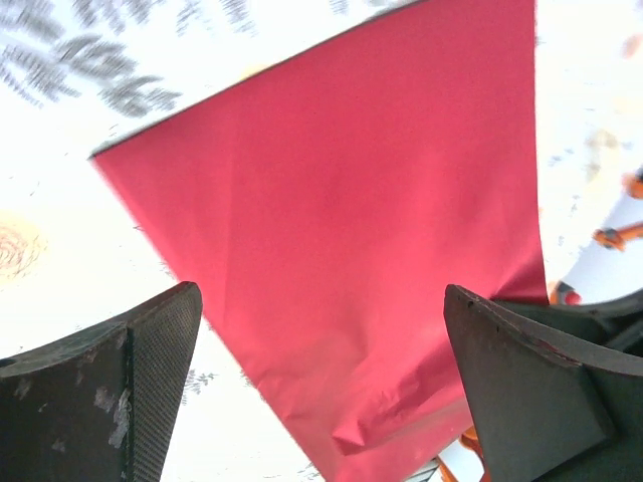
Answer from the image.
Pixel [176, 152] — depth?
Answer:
The camera is 19.2 centimeters from pixel [176, 152].
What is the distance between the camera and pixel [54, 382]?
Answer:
7.0 centimeters.
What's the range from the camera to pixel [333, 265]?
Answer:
The camera is 28.3 centimeters from pixel [333, 265].
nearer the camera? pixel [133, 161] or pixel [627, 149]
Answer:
Looks like pixel [133, 161].
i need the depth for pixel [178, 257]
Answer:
I'd estimate 22.1 centimeters.
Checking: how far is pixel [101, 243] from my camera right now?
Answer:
19.3 centimeters from the camera.
